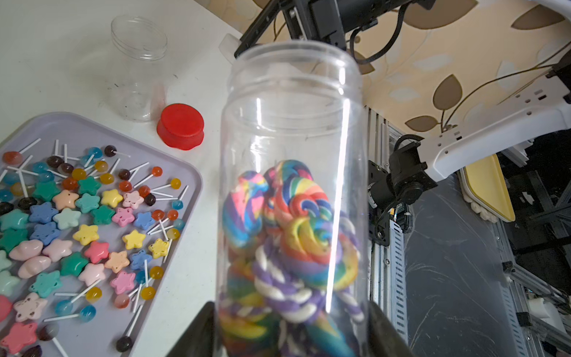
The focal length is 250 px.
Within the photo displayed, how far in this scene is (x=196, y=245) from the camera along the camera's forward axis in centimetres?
35.1

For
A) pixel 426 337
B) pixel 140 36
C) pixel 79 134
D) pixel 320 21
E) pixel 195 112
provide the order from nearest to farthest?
pixel 320 21, pixel 140 36, pixel 79 134, pixel 195 112, pixel 426 337

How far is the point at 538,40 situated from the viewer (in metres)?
0.528

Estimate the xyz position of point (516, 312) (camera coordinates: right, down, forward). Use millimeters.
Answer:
(585, 317, 605)

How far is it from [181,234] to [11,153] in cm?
21.3

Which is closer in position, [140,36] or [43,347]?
[43,347]

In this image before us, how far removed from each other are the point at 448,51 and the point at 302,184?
0.715m

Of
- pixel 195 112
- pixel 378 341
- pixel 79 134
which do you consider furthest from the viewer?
pixel 195 112

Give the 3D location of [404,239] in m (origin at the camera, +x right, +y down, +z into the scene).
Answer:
(0.269, 0.127, 0.544)

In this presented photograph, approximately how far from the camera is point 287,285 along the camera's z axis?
66 mm

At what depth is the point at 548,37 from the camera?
20.53 inches

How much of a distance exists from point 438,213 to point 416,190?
0.885ft

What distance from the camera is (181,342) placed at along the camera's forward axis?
7.4 cm

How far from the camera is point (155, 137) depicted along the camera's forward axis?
398 mm

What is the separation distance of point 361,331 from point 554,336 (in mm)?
891

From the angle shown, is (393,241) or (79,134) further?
(393,241)

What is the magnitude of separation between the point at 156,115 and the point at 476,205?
0.880 m

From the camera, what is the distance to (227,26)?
0.614 metres

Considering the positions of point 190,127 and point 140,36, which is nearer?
point 140,36

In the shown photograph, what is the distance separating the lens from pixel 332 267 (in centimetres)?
6.7

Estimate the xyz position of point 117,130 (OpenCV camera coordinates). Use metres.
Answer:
(-0.254, -0.068, 0.376)

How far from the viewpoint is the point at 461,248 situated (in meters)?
0.624

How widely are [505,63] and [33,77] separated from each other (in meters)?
0.928
